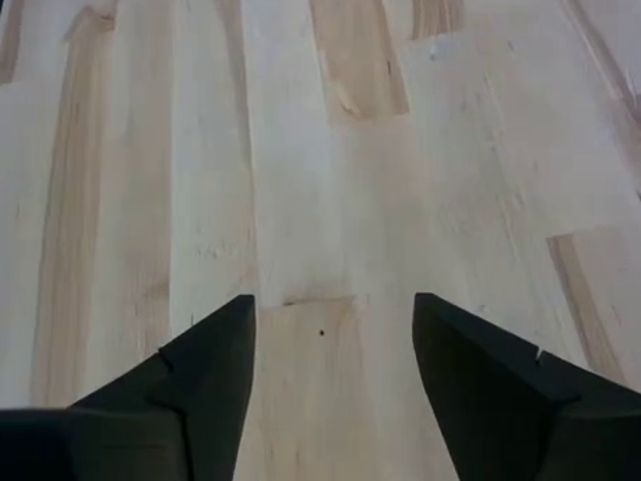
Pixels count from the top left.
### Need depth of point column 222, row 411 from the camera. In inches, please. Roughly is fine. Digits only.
3

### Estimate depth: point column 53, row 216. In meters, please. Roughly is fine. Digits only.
0.25

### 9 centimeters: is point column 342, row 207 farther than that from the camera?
yep

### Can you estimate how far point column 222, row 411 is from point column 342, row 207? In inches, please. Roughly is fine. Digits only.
6

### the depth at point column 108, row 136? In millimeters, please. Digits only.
268

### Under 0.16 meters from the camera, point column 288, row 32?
nope

